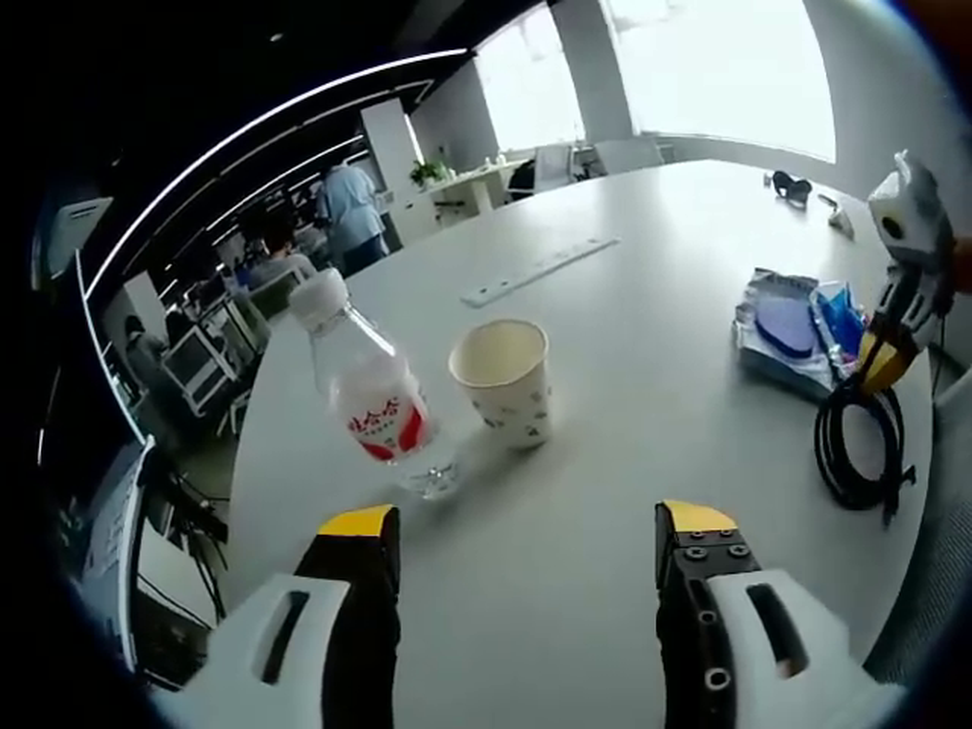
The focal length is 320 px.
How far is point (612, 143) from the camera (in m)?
1.252
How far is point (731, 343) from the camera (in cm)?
27.1
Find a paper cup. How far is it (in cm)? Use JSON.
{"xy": [497, 363], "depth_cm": 24.2}
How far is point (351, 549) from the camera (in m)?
0.074
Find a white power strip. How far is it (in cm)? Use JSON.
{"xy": [574, 251], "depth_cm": 52.1}
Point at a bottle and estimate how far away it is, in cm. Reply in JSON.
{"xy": [366, 380], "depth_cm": 15.6}
